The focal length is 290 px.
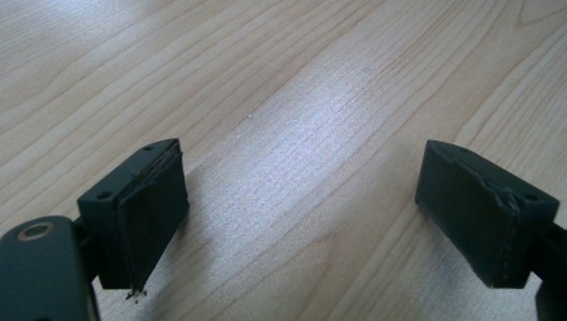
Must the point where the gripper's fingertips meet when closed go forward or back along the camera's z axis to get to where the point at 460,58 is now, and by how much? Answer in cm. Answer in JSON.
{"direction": "forward", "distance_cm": 2.0}

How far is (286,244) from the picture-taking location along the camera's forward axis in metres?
0.097

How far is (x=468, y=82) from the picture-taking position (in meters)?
0.126

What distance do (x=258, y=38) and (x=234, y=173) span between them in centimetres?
6.8

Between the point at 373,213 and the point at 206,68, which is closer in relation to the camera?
the point at 373,213

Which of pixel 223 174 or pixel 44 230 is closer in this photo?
pixel 44 230

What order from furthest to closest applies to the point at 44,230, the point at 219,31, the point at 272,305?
the point at 219,31
the point at 272,305
the point at 44,230

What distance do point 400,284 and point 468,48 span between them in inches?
4.42

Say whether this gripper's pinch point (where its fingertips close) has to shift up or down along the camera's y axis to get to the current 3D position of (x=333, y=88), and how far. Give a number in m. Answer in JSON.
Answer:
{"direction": "up", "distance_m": 0.032}

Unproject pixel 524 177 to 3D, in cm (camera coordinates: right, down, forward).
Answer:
(9.1, 0.6, 10.8)

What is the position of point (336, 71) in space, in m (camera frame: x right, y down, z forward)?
(0.023, -0.039, 0.127)

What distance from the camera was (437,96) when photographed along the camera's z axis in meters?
0.123

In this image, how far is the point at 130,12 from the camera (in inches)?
5.49

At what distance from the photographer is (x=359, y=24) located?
0.140 meters

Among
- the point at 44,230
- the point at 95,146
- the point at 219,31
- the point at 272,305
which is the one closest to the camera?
the point at 44,230

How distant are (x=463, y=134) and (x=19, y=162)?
170 mm

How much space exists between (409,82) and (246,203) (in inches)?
3.43

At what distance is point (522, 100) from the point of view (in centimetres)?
12.3

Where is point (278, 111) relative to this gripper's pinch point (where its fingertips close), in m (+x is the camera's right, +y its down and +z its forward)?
(-0.012, -0.022, 0.007)

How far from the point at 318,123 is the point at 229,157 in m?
0.038

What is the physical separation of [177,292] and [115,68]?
0.097 meters

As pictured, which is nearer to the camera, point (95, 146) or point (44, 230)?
point (44, 230)

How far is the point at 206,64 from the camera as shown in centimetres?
12.7

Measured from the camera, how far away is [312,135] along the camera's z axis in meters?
0.114

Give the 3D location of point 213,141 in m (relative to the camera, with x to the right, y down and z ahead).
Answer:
(-0.027, -0.008, 0.112)

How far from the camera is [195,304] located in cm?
8.9

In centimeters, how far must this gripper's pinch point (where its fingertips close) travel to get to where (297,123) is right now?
1.8
